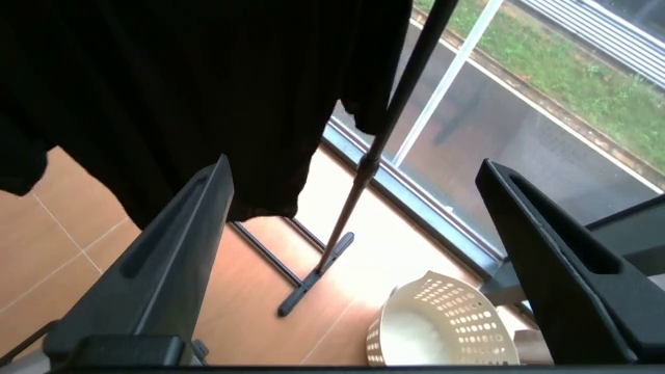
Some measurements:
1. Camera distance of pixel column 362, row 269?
About 126.5 centimeters.
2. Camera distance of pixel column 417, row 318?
About 118.9 centimeters.
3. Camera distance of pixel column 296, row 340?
About 113.2 centimeters.
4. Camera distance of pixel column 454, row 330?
About 116.4 centimeters.
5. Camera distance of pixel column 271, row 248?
About 125.3 centimeters.
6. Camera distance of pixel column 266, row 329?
About 113.6 centimeters.
